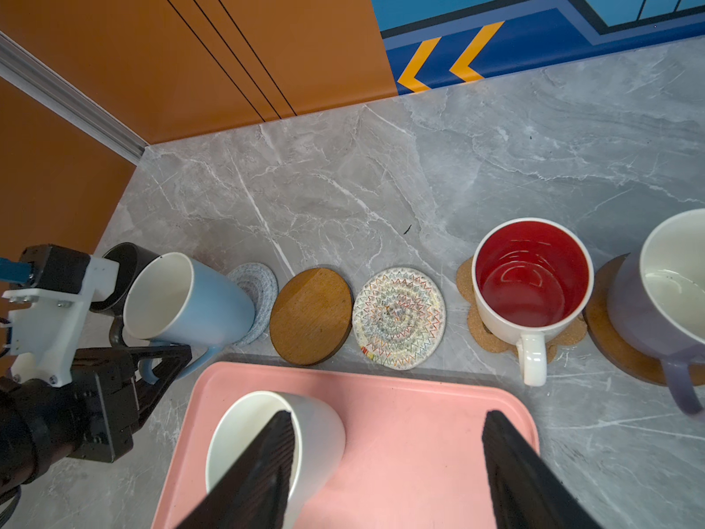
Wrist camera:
the light blue mug located at (187, 305) lateral offset relative to the gripper: 0.190 m left
the tray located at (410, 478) lateral offset relative to the gripper: 0.018 m right
wrist-cam vertical offset from the tool axis to the tray: 0.200 m down
the tan paw-print coaster located at (462, 278) offset left or right of the fingertips: 0.079 m right
the red-lined white mug located at (533, 267) fingertip range: 0.241 m
the tan paw-print coaster located at (462, 278) approach depth from the fingertips: 0.214 m
